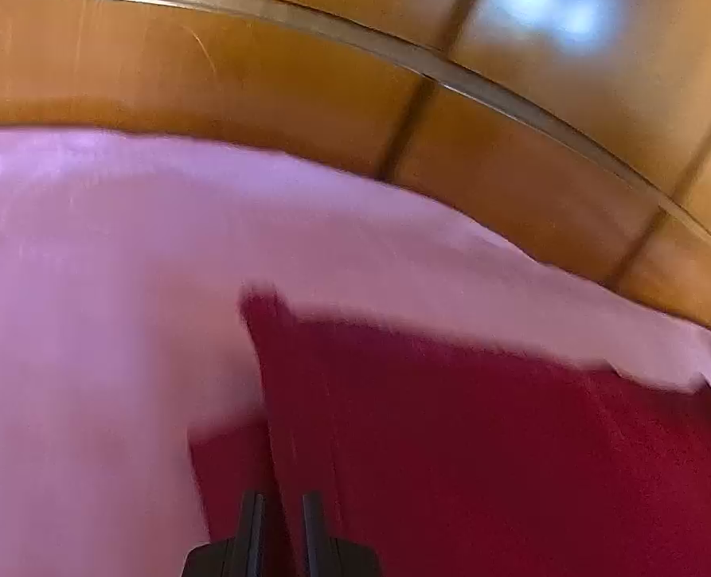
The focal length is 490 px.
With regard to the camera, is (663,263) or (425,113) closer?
(425,113)

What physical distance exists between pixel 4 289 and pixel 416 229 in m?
0.313

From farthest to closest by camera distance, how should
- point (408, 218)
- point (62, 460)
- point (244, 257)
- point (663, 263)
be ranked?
1. point (663, 263)
2. point (408, 218)
3. point (244, 257)
4. point (62, 460)

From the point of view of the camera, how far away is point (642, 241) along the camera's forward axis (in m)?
0.597

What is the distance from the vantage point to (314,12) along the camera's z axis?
34.7 centimetres

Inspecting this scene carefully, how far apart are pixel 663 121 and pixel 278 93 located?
435mm

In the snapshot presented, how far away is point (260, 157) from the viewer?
0.380 meters

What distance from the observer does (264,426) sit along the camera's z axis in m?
0.194

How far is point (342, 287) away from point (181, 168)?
0.146 metres

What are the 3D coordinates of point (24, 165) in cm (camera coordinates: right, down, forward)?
(-21.6, -9.5, 27.1)

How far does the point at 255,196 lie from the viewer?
1.117 ft

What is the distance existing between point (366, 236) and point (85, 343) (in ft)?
0.731

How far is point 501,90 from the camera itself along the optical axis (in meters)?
0.425

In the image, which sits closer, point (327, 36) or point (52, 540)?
point (52, 540)

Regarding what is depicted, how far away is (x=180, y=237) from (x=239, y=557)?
0.226 m

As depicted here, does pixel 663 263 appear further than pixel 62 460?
Yes

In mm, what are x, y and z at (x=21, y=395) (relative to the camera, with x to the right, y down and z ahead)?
(-132, 38, 159)

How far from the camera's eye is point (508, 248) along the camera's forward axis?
495 mm

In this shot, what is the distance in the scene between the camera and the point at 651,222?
578 millimetres

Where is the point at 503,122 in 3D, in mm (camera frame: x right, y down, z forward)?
(146, -165, 447)

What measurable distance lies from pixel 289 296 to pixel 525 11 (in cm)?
34.0

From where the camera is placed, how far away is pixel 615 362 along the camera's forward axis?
1.319ft

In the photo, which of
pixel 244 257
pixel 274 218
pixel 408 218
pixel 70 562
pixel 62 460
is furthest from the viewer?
pixel 408 218
